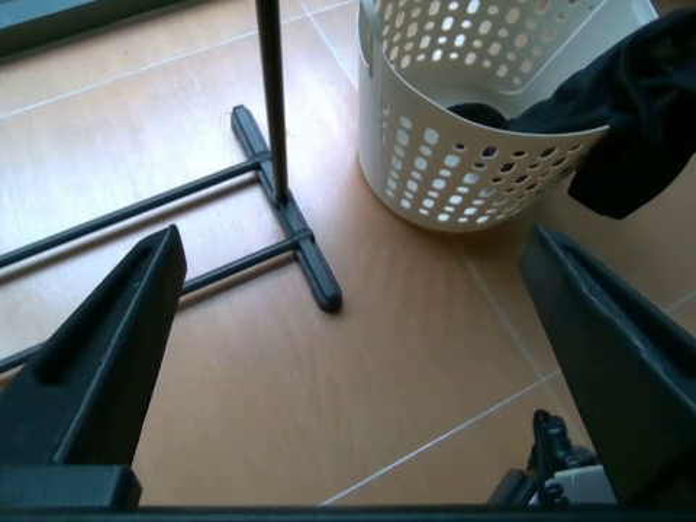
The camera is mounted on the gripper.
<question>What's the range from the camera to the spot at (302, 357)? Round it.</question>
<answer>approximately 67 cm</answer>
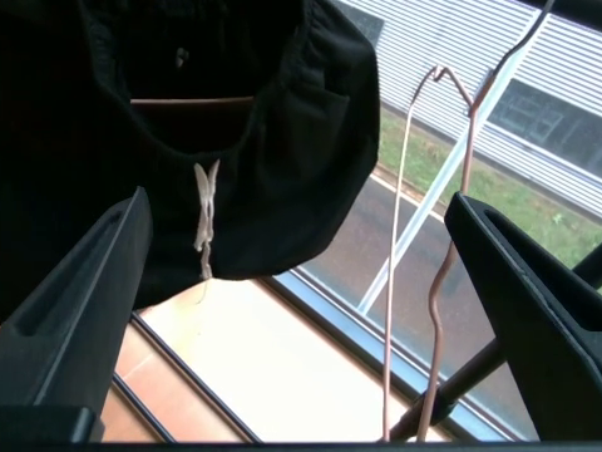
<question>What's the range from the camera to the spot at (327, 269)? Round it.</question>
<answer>approximately 126 cm</answer>
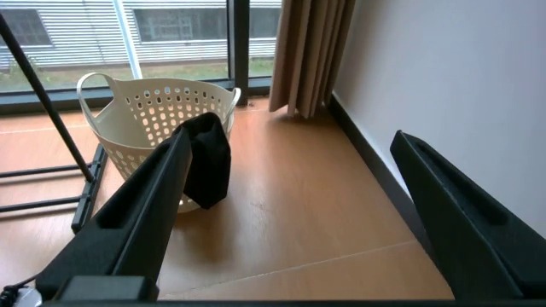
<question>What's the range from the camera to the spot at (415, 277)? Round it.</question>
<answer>approximately 73 cm</answer>
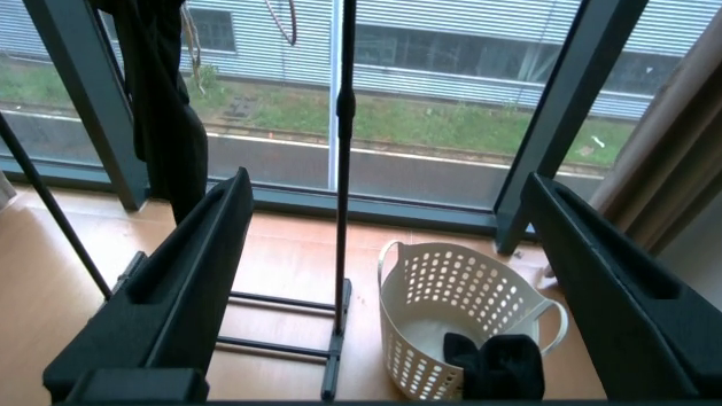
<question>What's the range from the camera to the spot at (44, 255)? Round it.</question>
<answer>approximately 119 cm</answer>
